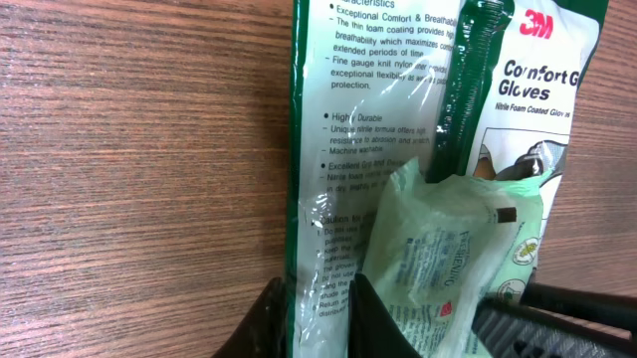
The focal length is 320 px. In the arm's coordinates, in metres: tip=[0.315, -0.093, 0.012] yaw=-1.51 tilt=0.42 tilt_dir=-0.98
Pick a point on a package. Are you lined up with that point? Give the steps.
Package: pixel (454, 224)
Going straight down, the gripper lands at: (296, 262)
Error right in the image ≈ 0.050 m
Error up in the image ≈ 0.015 m
Image right, in the arm's axes = (cos(yaw), sin(yaw)) = (cos(-1.51), sin(-1.51)) = (0.061, -0.998)
Image up, in the arm's axes = (-sin(yaw), cos(yaw)) = (0.998, 0.061)
Move = error right × image right + error up × image up = 0.050 × (0.061, -0.998) + 0.015 × (0.998, 0.061) = (0.018, -0.049) m
Target = tip + move = (0.315, -0.093) + (0.018, -0.049) = (0.333, -0.142) m
Length of the move = √(0.018² + (-0.049)²) = 0.052 m
Lined up (within 0.02 m)? 0.052 ≥ 0.02, so no
